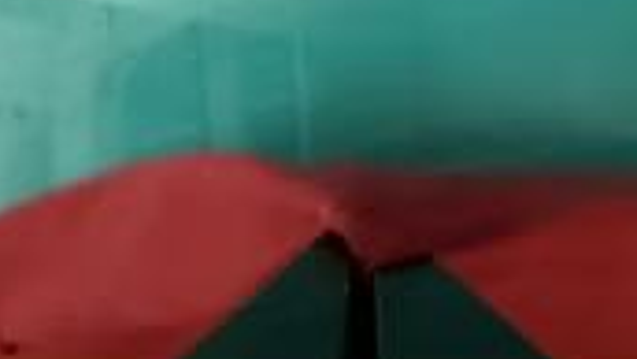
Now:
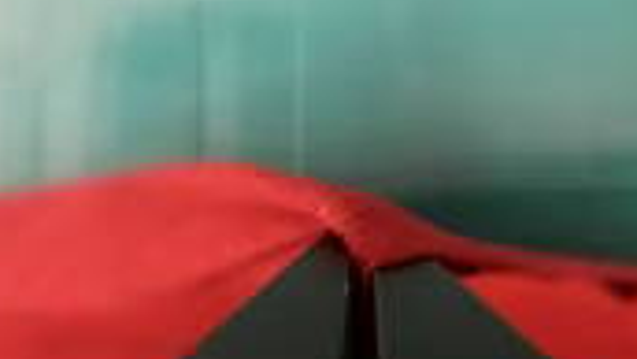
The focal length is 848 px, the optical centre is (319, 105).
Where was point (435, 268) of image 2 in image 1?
on the gripper
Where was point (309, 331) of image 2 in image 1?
on the gripper
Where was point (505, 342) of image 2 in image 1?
on the gripper
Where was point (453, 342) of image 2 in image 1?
on the gripper
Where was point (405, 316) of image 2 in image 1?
on the gripper
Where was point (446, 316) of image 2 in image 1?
on the gripper
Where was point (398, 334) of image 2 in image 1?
on the gripper
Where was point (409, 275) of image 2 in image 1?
on the gripper
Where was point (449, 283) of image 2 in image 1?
on the gripper
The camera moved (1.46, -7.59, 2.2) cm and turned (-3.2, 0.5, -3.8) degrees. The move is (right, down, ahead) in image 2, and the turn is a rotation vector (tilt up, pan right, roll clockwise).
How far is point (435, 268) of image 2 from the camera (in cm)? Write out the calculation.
Same point in image 1: it moves with the camera, so can't triangulate
Estimated depth ≈ 13.7 cm
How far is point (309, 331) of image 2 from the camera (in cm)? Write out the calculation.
Same point in image 1: it moves with the camera, so can't triangulate
Estimated depth ≈ 11.7 cm
